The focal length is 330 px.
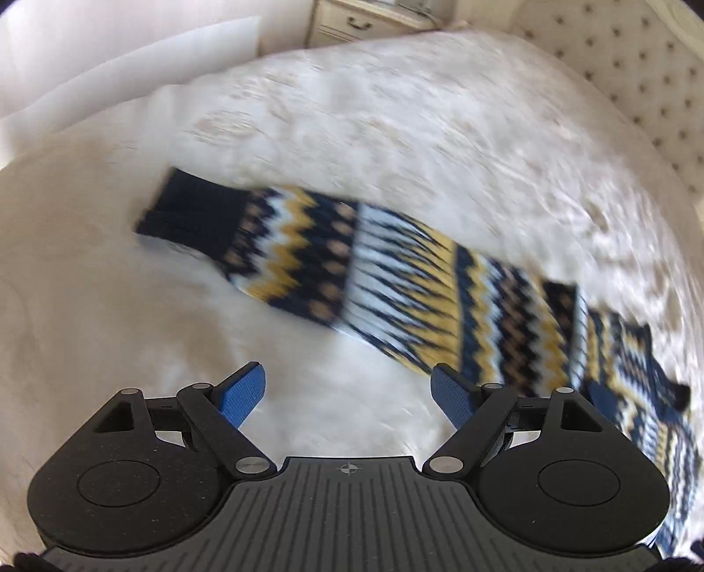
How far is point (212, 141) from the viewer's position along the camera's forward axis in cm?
23.2

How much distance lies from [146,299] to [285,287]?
0.280 ft

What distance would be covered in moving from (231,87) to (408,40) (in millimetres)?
502

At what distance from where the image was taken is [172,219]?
192 millimetres

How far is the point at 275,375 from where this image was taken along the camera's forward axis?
0.172 meters

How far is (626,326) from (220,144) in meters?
0.512

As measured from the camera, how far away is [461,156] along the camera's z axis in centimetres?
35.3

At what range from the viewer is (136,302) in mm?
157

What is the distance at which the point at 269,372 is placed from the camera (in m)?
0.172

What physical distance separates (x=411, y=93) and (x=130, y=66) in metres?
0.879

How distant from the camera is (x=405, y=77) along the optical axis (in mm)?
409

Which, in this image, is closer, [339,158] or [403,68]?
[339,158]

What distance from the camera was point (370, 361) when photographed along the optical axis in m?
0.200

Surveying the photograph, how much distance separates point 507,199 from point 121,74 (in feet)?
3.466

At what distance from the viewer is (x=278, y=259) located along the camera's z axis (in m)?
0.208

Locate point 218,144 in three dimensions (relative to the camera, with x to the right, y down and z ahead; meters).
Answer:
(-0.106, -0.122, 0.233)

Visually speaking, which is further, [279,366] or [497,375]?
[497,375]

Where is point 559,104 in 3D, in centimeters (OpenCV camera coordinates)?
(64.4, -57.7, 71.2)

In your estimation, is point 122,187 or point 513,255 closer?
point 122,187

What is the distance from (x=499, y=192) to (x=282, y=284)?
0.287 m

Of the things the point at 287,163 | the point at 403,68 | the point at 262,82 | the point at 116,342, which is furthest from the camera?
the point at 403,68

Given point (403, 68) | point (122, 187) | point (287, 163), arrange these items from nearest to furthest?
point (122, 187) < point (287, 163) < point (403, 68)

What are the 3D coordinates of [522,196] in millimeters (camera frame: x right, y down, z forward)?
(221, -123, 359)
